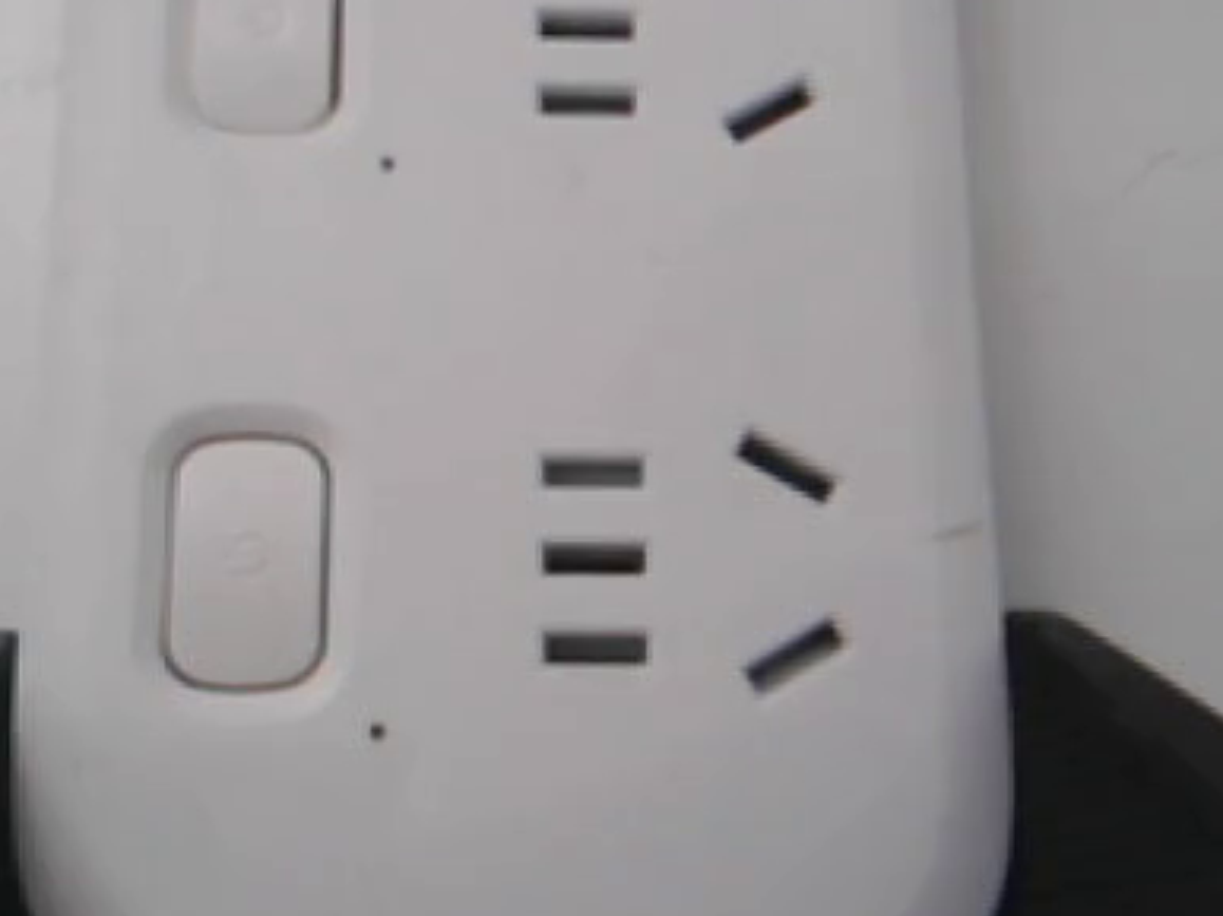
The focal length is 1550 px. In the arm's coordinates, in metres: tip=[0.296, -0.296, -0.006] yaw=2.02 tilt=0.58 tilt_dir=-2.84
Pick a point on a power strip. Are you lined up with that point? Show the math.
Power strip: at (502, 328)
Where the gripper would land: (516, 798)
Offset right in the image ≈ -0.004 m
Offset up in the image ≈ 0.033 m
Image right, in the arm's axes = (cos(yaw), sin(yaw)) = (cos(2.02), sin(2.02)) = (-0.434, 0.901)
Image up, in the arm's axes = (-sin(yaw), cos(yaw)) = (-0.901, -0.434)
Move = offset right * image right + offset up * image up = -0.004 * (-0.434, 0.901) + 0.033 * (-0.901, -0.434) = (-0.028, -0.018) m
Target = tip + move = (0.296, -0.296) + (-0.028, -0.018) = (0.268, -0.314) m
Length of the move = sqrt((-0.028)^2 + (-0.018)^2) = 0.033 m
Lined up (within 0.02 m)? 0.033 >= 0.02, so no
